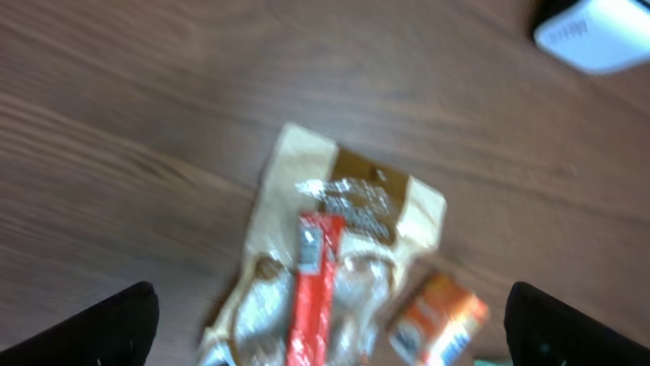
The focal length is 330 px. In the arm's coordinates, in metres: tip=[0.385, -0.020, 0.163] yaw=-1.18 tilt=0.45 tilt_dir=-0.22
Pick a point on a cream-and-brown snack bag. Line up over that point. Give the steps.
Cream-and-brown snack bag: pixel (321, 179)
Spot straight below the gripper: (268, 208)
Error right in the image ≈ 0.039 m
Error up in the image ≈ 0.023 m
Image right, in the arm's axes = (cos(yaw), sin(yaw)) = (cos(-1.18), sin(-1.18)) = (0.381, -0.925)
Image up, in the arm's axes = (-sin(yaw), cos(yaw)) = (0.925, 0.381)
Move = error right * image right + error up * image up = 0.039 * (0.381, -0.925) + 0.023 * (0.925, 0.381) = (0.036, -0.027) m
Goal = tip + move = (0.385, -0.020) + (0.036, -0.027) = (0.421, -0.047) m
Distance to move = sqrt(0.036^2 + (-0.027)^2) = 0.045 m
Lined up to begin with (within 0.02 m)? 0.045 >= 0.02, so no
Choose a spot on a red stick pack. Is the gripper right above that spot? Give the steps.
Red stick pack: pixel (321, 225)
Spot straight below the gripper: (268, 208)
Error right in the image ≈ 0.035 m
Error up in the image ≈ -0.009 m
Image right, in the arm's axes = (cos(yaw), sin(yaw)) = (cos(-1.18), sin(-1.18)) = (0.381, -0.925)
Image up, in the arm's axes = (-sin(yaw), cos(yaw)) = (0.925, 0.381)
Move = error right * image right + error up * image up = 0.035 * (0.381, -0.925) + (-0.009) * (0.925, 0.381) = (0.005, -0.036) m
Goal = tip + move = (0.385, -0.020) + (0.005, -0.036) = (0.390, -0.056) m
Distance to move = sqrt(0.005^2 + (-0.036)^2) = 0.036 m
Lined up (within 0.02 m)? 0.036 >= 0.02, so no
